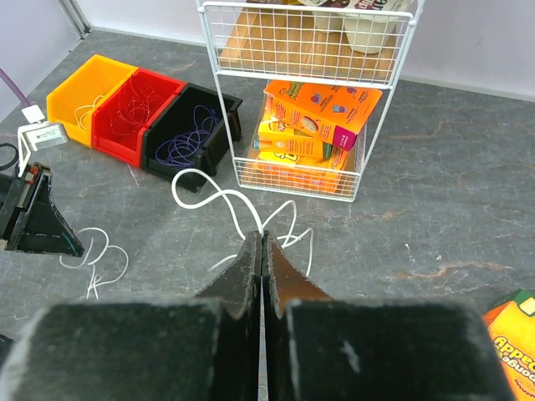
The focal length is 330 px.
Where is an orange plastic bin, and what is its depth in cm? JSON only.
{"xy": [73, 102], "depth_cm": 66.4}
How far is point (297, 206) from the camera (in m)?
0.55
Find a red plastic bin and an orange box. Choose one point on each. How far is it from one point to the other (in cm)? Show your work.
Red plastic bin: pixel (121, 120), depth ≈ 63.8 cm
Orange box: pixel (331, 113), depth ≈ 45.7 cm
Offset in the image plane ≈ 37.7 cm
Depth offset = 63.8 − 45.7 = 18.1 cm
Distance = √(offset in the image plane² + depth offset²) = √(37.7² + 18.1²) = 41.8 cm
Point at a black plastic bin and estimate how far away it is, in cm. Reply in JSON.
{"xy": [175, 120], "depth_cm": 60.2}
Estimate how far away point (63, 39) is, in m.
0.88
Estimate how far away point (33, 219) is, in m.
0.38
